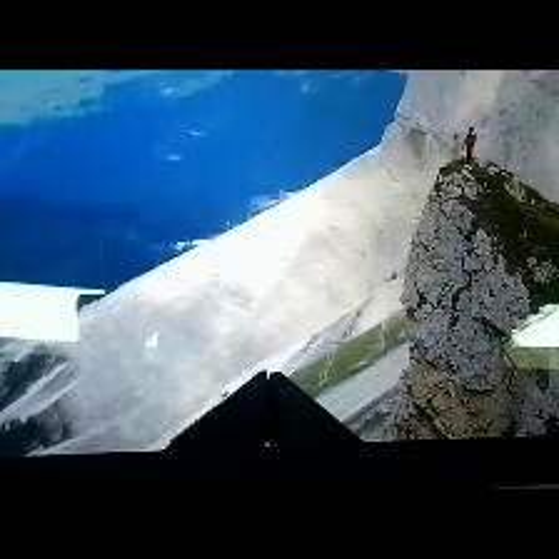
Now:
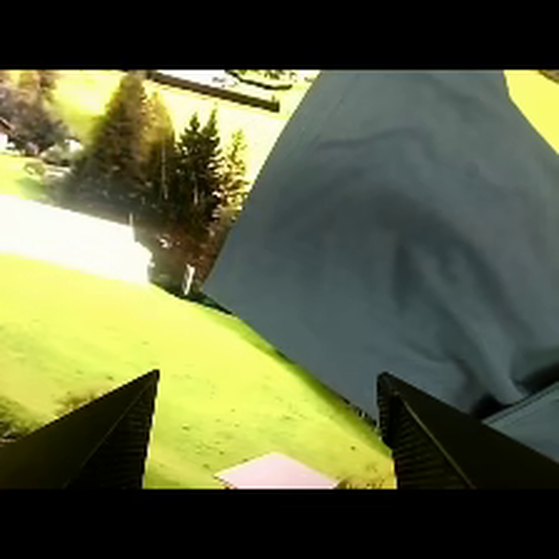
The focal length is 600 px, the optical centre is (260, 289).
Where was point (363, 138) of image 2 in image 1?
out of view
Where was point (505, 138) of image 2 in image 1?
out of view
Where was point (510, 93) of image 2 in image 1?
out of view
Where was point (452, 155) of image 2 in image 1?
out of view
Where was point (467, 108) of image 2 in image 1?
out of view
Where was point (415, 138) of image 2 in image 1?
out of view
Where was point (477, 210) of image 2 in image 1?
out of view
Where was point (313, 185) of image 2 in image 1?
out of view
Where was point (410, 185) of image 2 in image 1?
out of view
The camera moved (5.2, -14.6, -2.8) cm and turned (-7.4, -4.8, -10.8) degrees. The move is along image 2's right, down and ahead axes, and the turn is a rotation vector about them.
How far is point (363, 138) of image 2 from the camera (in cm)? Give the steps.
In image 1: out of view, so can't triangulate
Estimated depth: about 22.7 cm
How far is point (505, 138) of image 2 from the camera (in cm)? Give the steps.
In image 1: out of view, so can't triangulate
Estimated depth: about 24.5 cm
